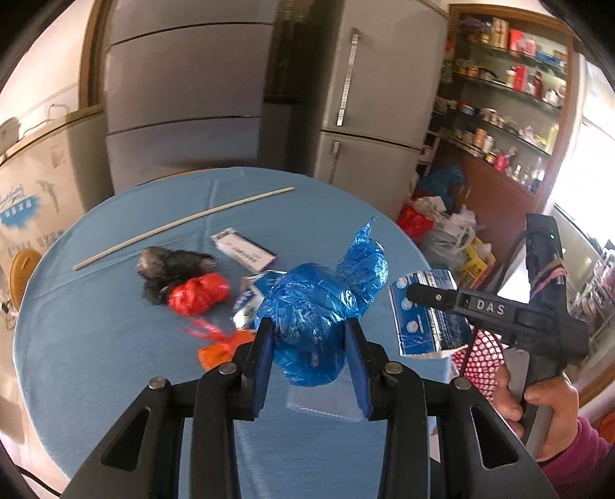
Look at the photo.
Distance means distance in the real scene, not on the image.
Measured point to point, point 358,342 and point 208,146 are 828 mm apart.
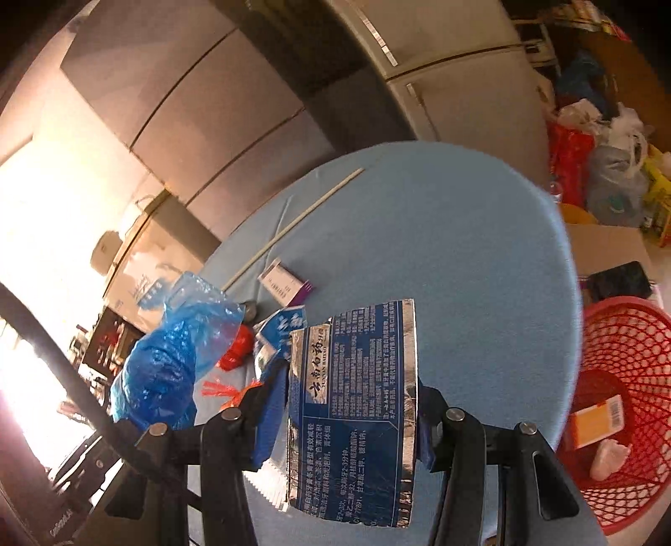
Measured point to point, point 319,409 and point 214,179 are 896 mm apart.
